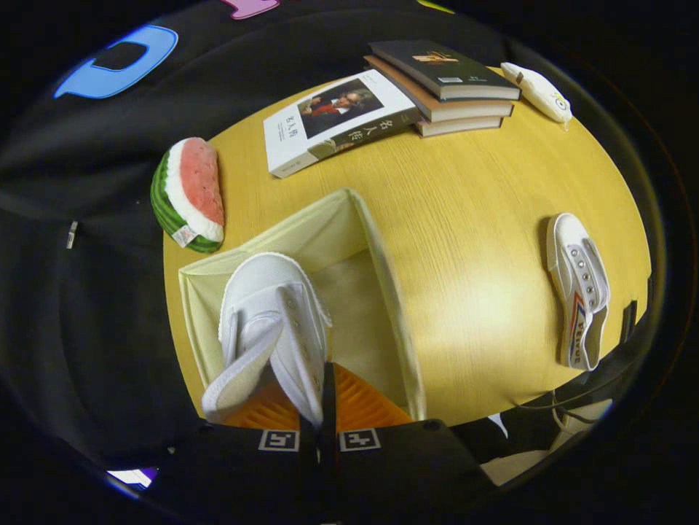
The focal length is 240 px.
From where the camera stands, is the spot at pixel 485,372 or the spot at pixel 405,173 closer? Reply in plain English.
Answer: the spot at pixel 485,372
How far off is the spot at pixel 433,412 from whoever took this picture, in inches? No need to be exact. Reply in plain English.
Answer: 11 inches or so.
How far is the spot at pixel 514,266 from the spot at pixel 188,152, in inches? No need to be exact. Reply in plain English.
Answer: They're about 24 inches apart.
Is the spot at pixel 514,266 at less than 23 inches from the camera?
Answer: Yes
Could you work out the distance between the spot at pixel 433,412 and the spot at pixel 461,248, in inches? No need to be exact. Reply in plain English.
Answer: About 11 inches apart.
